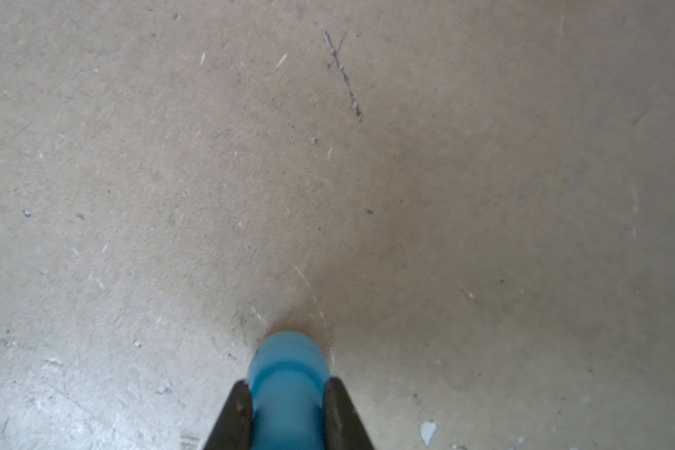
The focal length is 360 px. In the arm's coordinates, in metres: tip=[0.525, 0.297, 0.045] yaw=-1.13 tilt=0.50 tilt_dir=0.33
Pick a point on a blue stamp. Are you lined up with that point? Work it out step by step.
Blue stamp: pixel (287, 425)
Where the gripper would land: (286, 400)
Gap right in the picture ≈ -0.001 m
Gap up in the picture ≈ 0.003 m
Picture right, in the arm's axes = (cos(yaw), sin(yaw)) = (cos(-1.13), sin(-1.13)) = (0.427, -0.904)
Picture up, in the arm's axes = (-sin(yaw), cos(yaw)) = (0.904, 0.427)
Move = gap right · picture right + gap up · picture up = -0.001 · (0.427, -0.904) + 0.003 · (0.904, 0.427) = (0.002, 0.002) m
Goal = tip + move = (0.525, 0.297) + (0.002, 0.002) = (0.527, 0.299) m
Distance to move = √(0.002² + 0.002²) = 0.003 m
Lined up (within 0.02 m)? 0.003 < 0.02, so yes
